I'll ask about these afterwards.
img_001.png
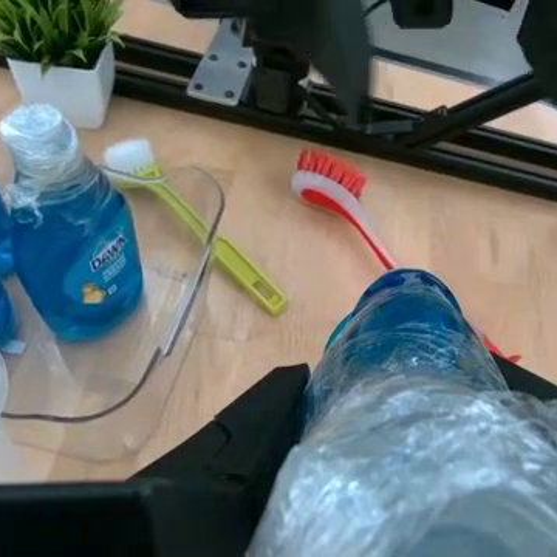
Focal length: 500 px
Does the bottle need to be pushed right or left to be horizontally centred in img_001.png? right
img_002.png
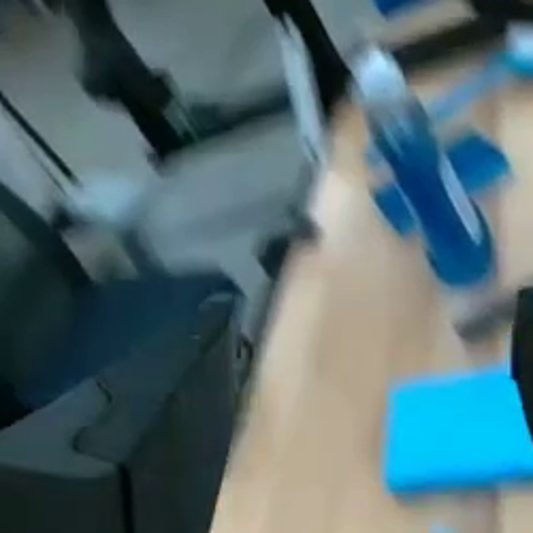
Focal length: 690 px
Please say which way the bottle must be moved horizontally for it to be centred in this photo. left
